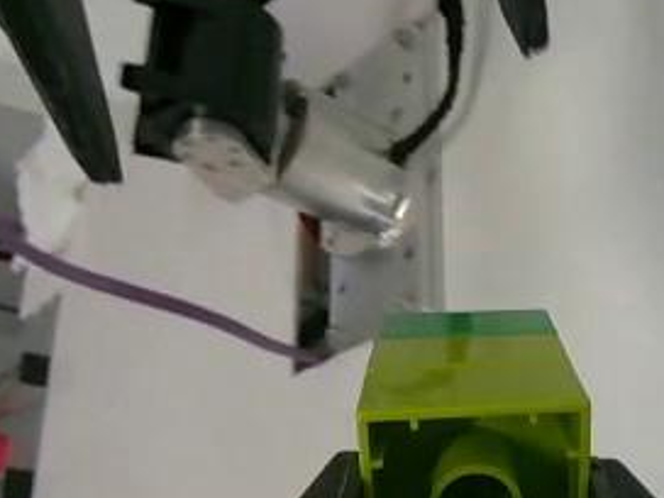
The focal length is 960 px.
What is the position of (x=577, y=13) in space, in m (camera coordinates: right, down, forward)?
(0.128, -0.123, 0.502)

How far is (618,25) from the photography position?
1.557ft

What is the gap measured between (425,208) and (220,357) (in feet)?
0.700

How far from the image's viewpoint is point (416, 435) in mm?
133

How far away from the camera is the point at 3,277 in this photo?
1466mm

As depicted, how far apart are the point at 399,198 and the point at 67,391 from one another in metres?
0.453

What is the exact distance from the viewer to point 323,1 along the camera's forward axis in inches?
27.98

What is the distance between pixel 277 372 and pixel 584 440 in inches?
19.81

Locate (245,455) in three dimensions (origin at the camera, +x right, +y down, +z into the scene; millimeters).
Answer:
(-54, 132, 620)

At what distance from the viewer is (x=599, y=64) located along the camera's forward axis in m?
0.478

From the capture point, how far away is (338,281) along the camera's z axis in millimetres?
582

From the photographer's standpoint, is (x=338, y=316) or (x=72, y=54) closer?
(x=72, y=54)

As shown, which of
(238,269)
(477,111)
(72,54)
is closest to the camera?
(72,54)

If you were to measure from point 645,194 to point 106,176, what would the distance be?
290 millimetres

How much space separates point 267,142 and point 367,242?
9.9 cm

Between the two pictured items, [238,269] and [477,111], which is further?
[238,269]

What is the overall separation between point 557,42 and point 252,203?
27.9cm

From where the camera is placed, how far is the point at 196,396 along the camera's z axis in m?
0.693

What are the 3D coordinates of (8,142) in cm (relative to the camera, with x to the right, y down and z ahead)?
(-39.5, -12.8, 129.5)

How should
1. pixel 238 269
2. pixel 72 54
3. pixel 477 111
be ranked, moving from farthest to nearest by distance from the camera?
pixel 238 269
pixel 477 111
pixel 72 54

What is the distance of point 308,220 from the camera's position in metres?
0.631

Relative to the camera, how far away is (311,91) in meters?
0.539
